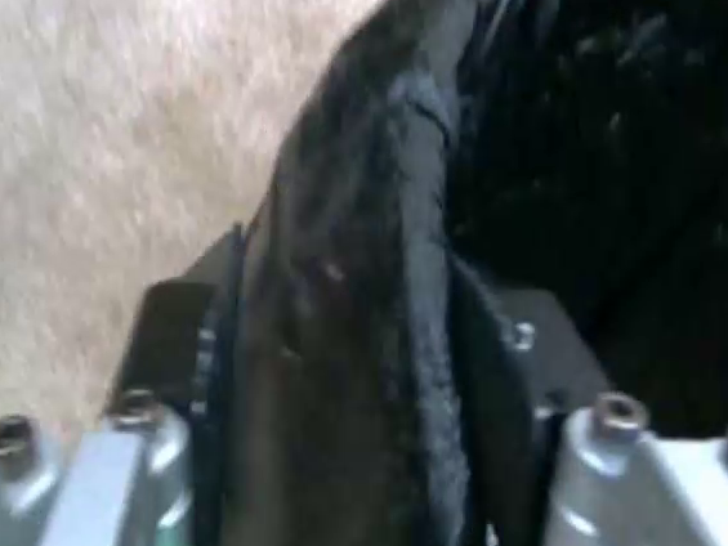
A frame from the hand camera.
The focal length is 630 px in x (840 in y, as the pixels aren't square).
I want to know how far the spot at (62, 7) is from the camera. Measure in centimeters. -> 41.7 cm
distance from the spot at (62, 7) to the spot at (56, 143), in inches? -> 3.5 in
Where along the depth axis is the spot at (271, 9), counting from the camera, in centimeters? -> 50.6 cm
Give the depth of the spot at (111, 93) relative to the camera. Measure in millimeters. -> 409 mm
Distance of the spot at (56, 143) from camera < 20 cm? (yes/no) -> no
